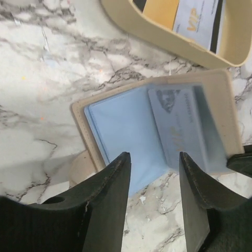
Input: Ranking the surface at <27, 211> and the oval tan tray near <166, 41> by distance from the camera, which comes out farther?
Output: oval tan tray near <166, 41>
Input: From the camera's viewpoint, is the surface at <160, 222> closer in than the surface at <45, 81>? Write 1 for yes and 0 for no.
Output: 0
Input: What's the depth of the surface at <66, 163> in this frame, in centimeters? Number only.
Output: 20.1
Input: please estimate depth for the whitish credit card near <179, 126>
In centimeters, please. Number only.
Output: 20.4
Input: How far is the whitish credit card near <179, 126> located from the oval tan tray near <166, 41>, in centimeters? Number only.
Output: 8.2
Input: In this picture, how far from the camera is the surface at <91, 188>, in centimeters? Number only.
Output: 8.9
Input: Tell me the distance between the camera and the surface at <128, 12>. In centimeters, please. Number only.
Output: 18.1
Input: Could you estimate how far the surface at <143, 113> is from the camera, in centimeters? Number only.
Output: 23.0
